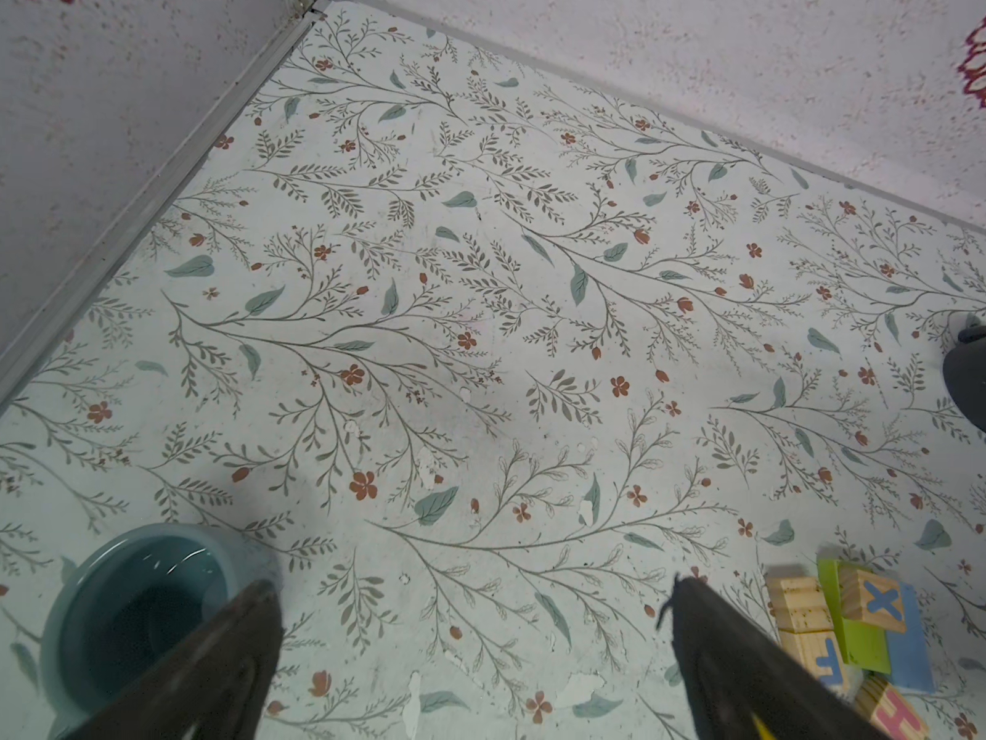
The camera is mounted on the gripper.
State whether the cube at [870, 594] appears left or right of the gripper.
Right
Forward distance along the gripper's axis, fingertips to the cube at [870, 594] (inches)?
4.6 inches
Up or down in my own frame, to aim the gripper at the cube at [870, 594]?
Down
